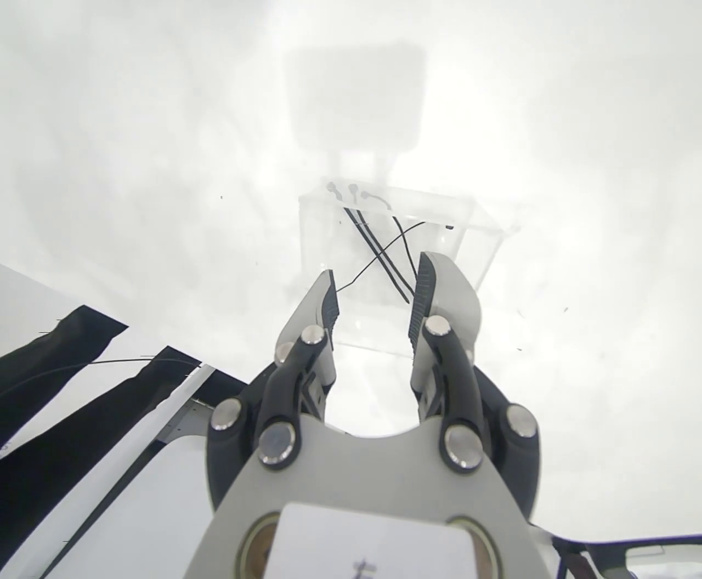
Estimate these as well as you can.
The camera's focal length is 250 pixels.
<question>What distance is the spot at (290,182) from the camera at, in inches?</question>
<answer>~6 inches</answer>
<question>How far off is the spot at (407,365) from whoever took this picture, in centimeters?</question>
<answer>~22 centimeters</answer>
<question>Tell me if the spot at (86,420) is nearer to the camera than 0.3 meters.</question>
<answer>Nope</answer>
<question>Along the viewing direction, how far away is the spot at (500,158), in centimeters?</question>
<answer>~13 centimeters</answer>
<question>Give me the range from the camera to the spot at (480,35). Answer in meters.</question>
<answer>~0.10 meters</answer>
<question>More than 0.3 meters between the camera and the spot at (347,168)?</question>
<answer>Nope</answer>
